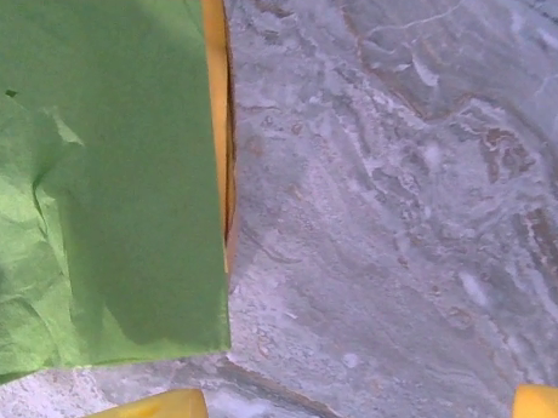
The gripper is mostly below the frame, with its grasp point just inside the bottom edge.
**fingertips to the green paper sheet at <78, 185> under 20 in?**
Yes.

